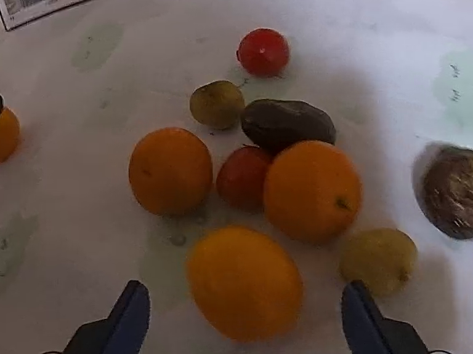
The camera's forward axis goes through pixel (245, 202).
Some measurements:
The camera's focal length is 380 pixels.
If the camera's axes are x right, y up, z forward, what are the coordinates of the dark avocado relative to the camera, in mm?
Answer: (19, 30, 160)
